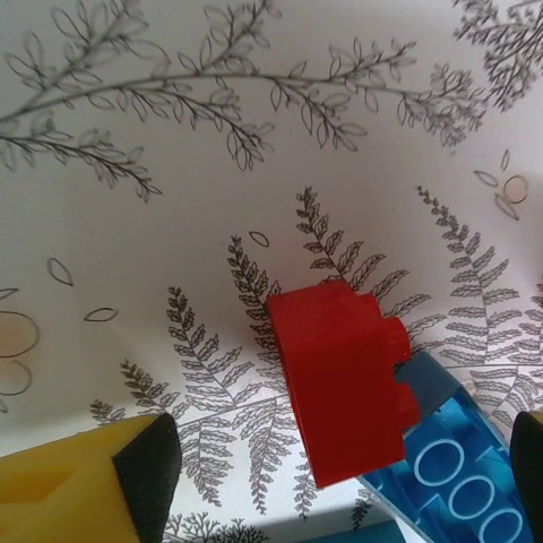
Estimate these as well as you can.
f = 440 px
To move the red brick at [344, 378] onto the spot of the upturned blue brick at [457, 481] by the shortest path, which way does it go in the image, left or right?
right
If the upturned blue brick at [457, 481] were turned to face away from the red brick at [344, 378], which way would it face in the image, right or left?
right
